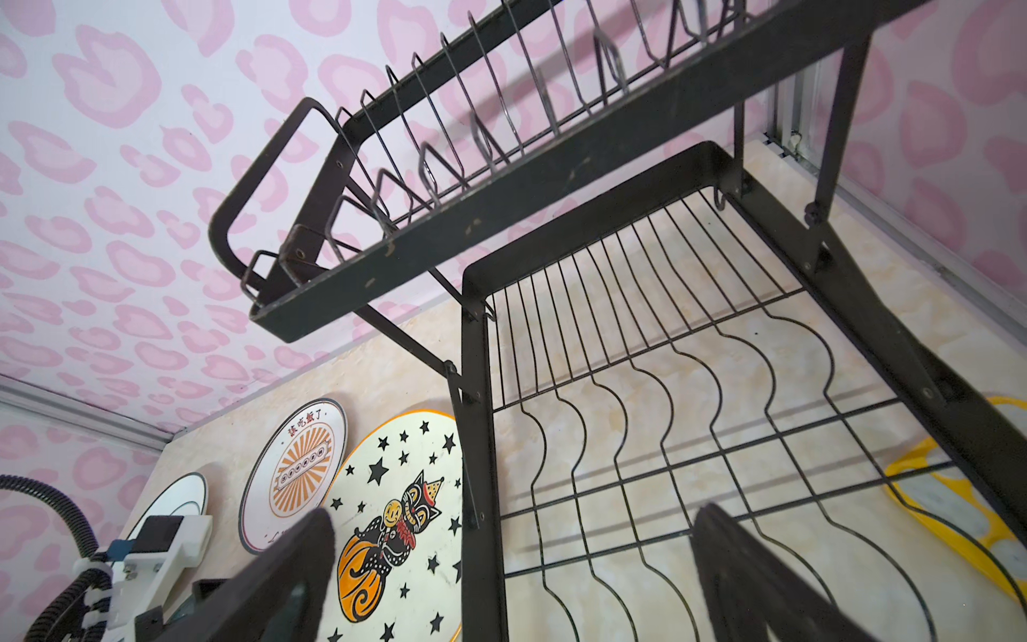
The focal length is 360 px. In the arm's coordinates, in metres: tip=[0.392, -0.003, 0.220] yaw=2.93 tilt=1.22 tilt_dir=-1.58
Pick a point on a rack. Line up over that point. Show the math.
Rack: at (786, 261)
Going straight down, the gripper lands at: (658, 596)
Error right in the picture ≈ 0.153 m
Error up in the picture ≈ 0.191 m
Picture right, in the arm's axes = (cos(yaw), sin(yaw)) = (cos(2.93), sin(2.93)) = (-0.978, 0.210)
Picture up, in the arm's axes = (-sin(yaw), cos(yaw)) = (-0.210, -0.978)
Move = error right × picture right + error up × picture up = 0.153 × (-0.978, 0.210) + 0.191 × (-0.210, -0.978) = (-0.190, -0.155) m
New position = tip + move = (0.392, -0.003) + (-0.190, -0.155) = (0.202, -0.158) m
Distance to move = √((-0.190)² + (-0.155)²) = 0.245 m
Already lined up (within 0.02 m)? 0.245 ≥ 0.02, so no
